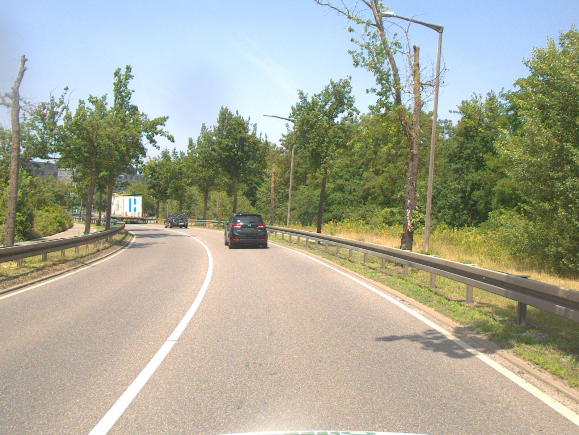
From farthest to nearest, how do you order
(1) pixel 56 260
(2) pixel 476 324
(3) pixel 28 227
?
1. (3) pixel 28 227
2. (1) pixel 56 260
3. (2) pixel 476 324

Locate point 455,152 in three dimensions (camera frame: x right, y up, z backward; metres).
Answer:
(11.68, 4.36, -40.91)

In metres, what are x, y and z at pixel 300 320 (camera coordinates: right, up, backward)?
(0.16, -1.47, -8.74)

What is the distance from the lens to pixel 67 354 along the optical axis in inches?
265

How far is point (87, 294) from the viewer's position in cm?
1167

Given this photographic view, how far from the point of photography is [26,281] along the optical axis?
1299 cm

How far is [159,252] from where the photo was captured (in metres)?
24.8

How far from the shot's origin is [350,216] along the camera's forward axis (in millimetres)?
51163

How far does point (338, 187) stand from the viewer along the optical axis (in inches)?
2308

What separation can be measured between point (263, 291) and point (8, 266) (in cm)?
711

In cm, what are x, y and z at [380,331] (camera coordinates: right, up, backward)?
(124, -149, -801)

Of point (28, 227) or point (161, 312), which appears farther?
point (28, 227)

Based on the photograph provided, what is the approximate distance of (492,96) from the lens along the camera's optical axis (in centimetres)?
3947

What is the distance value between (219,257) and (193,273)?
215 inches

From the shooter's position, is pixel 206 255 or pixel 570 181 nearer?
pixel 570 181

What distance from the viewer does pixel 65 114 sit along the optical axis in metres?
25.1

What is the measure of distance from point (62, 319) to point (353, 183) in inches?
1979

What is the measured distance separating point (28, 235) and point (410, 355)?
2457 centimetres

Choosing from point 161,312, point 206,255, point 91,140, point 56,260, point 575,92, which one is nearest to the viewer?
point 161,312

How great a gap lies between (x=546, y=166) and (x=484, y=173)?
23.4m

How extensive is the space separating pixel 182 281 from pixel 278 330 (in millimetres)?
6413

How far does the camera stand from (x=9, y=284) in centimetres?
1211
